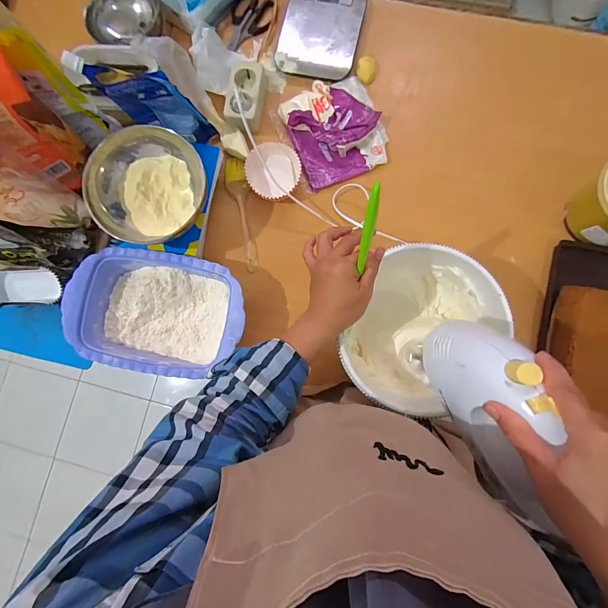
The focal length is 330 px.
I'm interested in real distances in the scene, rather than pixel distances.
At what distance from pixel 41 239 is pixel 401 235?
65.1 centimetres

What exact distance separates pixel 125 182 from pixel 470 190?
62.8 centimetres

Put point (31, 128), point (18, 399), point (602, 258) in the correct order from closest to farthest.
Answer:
point (31, 128) → point (602, 258) → point (18, 399)

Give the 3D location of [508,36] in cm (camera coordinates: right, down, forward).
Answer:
(34.7, -45.3, 56.4)

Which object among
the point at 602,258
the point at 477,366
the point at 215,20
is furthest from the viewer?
the point at 215,20

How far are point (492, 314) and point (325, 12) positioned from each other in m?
0.598

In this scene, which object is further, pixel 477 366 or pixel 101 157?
pixel 101 157

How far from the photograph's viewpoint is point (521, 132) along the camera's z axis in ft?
1.956

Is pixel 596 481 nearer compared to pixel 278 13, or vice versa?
pixel 596 481

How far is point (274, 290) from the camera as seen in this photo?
0.566 m

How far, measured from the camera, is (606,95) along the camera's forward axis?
0.499 metres

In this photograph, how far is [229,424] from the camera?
33.1cm

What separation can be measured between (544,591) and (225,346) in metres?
0.409

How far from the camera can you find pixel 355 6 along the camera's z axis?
0.594 meters

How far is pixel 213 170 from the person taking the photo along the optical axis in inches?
21.25

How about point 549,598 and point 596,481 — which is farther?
point 596,481

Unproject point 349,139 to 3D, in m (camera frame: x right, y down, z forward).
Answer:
(0.075, -0.271, 0.550)

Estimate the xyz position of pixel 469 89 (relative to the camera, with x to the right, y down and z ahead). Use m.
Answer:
(0.309, -0.402, 0.623)

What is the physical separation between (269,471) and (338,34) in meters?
0.697

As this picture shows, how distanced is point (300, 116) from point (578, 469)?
57.0cm

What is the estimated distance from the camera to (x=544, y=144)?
574 millimetres

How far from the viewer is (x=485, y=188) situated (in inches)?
25.53

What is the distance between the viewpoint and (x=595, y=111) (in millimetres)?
512
